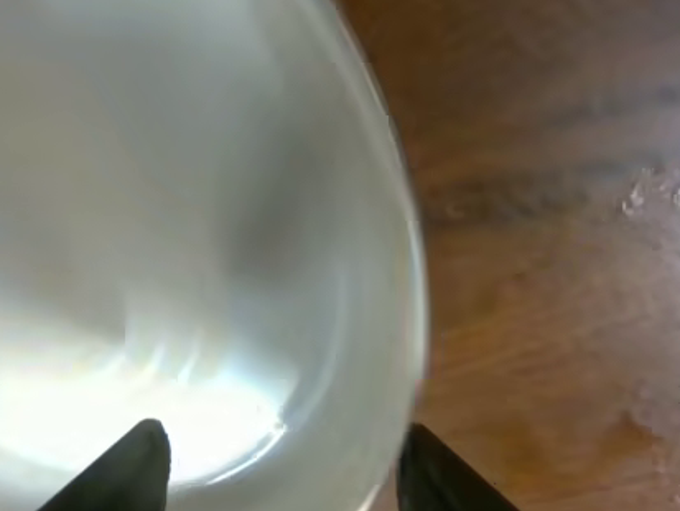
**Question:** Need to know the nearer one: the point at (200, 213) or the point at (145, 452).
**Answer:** The point at (145, 452).

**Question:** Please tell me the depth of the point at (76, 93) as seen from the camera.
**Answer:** 9.5 cm.

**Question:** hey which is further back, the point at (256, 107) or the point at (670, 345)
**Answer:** The point at (670, 345).

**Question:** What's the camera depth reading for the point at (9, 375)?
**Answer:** 13.0 cm.

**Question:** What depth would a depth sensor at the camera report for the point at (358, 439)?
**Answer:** 12.5 cm.

